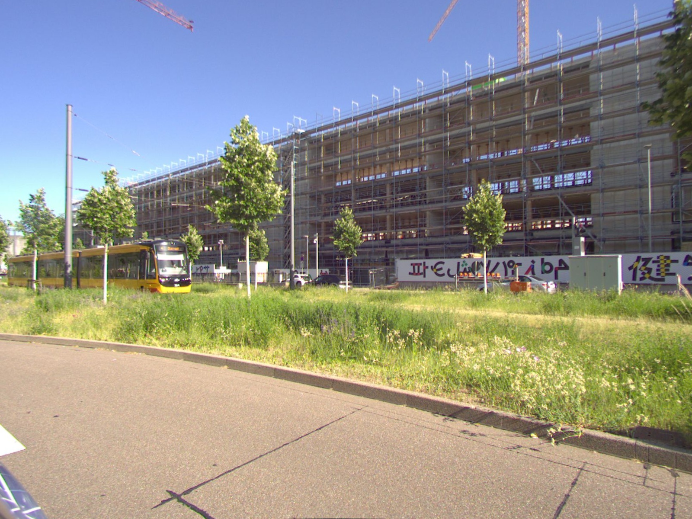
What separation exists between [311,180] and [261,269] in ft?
44.8

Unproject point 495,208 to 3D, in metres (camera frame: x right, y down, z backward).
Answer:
(7.69, -2.55, -22.34)

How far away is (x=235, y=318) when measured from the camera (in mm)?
8693

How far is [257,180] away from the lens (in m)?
11.4

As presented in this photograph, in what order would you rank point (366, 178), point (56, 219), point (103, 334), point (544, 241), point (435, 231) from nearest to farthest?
point (103, 334) → point (56, 219) → point (544, 241) → point (435, 231) → point (366, 178)

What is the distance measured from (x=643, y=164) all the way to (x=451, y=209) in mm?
16663

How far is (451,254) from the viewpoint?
4607cm

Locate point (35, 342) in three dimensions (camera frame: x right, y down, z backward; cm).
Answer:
(-630, 163, -864)

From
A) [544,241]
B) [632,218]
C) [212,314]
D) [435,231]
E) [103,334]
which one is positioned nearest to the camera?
[103,334]

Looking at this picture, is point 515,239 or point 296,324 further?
point 515,239

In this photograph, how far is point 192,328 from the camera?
8.69 metres

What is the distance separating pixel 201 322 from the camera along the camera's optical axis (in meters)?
9.69

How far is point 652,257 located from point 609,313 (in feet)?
62.5

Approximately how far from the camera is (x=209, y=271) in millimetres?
63434

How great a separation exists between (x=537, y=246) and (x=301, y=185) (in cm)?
3326

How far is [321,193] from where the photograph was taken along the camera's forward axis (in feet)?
189

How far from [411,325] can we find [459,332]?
1.36 m

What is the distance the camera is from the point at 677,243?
33927mm

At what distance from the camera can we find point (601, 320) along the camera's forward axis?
1320cm

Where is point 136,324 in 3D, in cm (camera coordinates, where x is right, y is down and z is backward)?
(-409, 123, -832)

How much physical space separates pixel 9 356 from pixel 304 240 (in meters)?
52.0

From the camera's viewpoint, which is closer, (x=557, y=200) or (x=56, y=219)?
(x=56, y=219)

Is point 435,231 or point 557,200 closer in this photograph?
point 557,200
